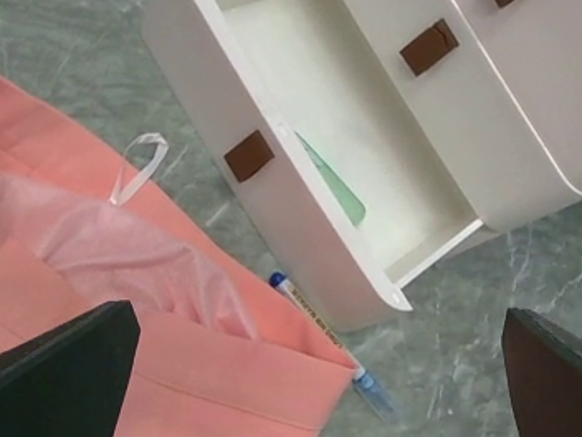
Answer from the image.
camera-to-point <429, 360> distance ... 48.6 cm
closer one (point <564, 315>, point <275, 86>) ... Point <275, 86>
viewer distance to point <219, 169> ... 45.6 cm
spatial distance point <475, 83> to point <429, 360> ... 21.0 cm
